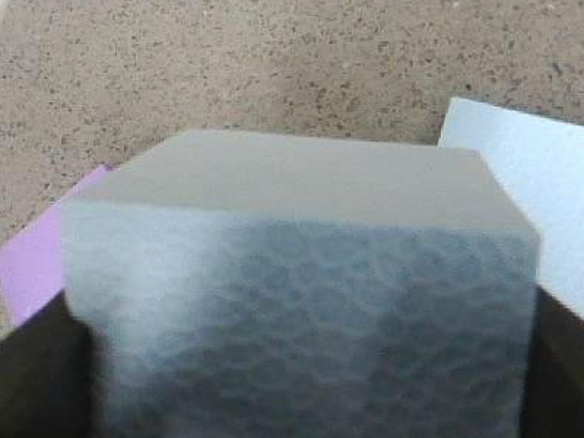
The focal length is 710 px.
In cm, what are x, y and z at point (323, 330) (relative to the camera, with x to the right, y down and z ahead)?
(0.4, 1.3, 8.9)

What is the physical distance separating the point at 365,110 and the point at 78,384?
21.3 cm

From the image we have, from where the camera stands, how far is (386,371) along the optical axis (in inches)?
3.54

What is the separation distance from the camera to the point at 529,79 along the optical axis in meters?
0.264

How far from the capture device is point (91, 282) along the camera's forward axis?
0.296 ft

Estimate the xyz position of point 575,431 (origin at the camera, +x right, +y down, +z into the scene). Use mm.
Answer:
(31, 23, 80)

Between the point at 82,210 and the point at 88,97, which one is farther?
the point at 88,97

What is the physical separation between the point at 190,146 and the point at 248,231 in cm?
4.0

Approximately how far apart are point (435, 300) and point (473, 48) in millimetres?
208

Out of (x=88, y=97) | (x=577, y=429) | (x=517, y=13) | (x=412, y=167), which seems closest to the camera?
(x=577, y=429)

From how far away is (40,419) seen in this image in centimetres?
8.1

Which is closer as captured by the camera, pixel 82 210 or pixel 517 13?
pixel 82 210

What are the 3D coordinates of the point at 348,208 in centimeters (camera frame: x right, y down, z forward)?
(0.7, -0.1, 9.0)

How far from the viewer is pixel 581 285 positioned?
0.626ft

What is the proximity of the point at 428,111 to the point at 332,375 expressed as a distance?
202 mm

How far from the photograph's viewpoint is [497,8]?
0.272 meters

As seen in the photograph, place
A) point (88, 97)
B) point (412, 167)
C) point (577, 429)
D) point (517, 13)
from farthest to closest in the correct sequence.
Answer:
point (88, 97) > point (517, 13) > point (412, 167) > point (577, 429)

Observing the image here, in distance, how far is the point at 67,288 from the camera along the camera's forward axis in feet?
0.299

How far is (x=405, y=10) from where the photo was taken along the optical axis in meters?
0.285

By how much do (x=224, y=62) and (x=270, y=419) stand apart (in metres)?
0.241

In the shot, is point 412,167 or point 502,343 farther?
point 412,167

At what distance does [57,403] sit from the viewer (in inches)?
3.37
